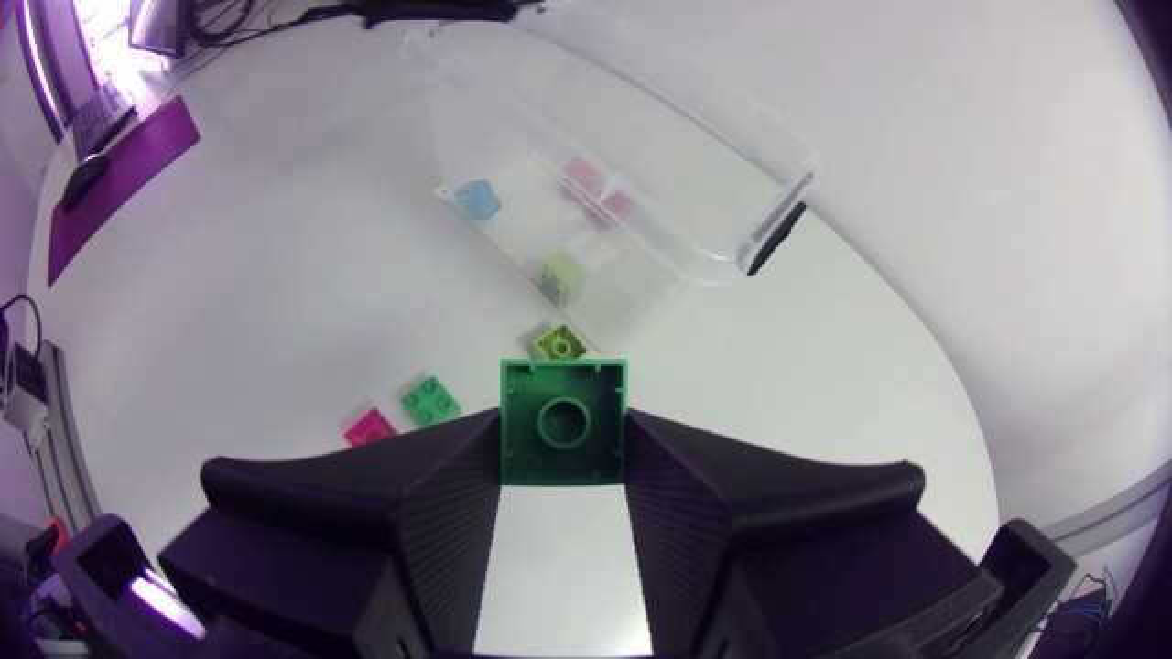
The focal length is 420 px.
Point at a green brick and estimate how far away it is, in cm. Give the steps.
Location: (563, 394)
Edge pixels: (563, 361), (563, 484)
Apparent span = 484 − 361 = 123 px
Actual span ≈ 3.2 cm
Distance = focal length × actual span ÷ apparent span = 420 × 3.2 ÷ 123 = 10.9 cm
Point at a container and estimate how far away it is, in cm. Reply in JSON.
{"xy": [583, 156], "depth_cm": 19.1}
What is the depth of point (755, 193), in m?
0.309
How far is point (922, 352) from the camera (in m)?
0.432
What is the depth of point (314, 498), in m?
0.037
